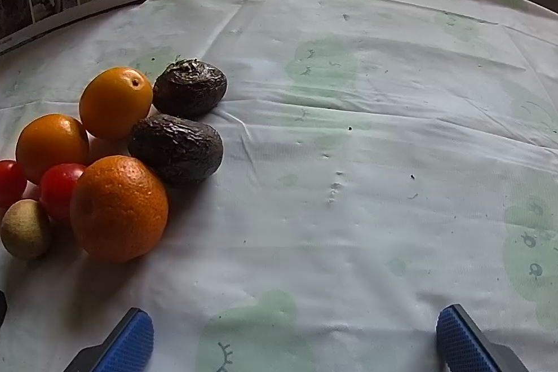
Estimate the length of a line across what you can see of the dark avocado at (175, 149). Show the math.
Physical size ≈ 2.6 cm
Endpoints: (167, 182), (183, 118)
Size in pixels = √((183 - 167)² + (182 - 118)²) = 66 px
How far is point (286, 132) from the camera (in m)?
0.17
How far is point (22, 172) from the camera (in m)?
0.14
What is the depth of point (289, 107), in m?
0.18
